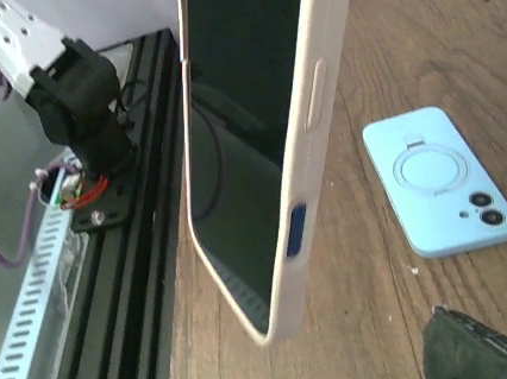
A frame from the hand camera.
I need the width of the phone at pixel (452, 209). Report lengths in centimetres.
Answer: 7.9 centimeters
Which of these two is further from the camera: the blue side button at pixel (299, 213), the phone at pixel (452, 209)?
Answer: the phone
